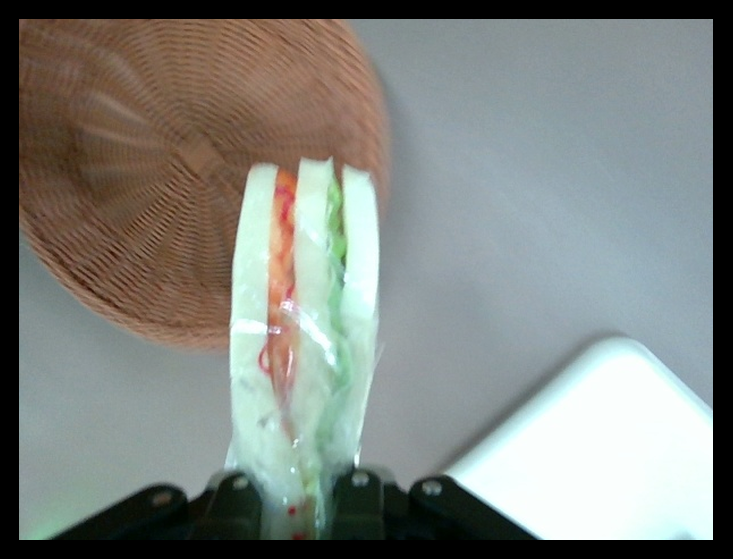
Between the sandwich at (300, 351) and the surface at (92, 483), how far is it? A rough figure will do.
50 centimetres
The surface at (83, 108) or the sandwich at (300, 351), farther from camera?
the surface at (83, 108)
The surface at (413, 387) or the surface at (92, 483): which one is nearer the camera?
the surface at (413, 387)
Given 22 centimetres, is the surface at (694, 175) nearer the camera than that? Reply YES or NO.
NO
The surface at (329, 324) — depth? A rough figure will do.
12 centimetres
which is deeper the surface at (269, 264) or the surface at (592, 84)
the surface at (592, 84)
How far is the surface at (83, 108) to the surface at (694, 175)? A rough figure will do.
49 centimetres
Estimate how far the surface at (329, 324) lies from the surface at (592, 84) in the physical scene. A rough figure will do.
32 centimetres
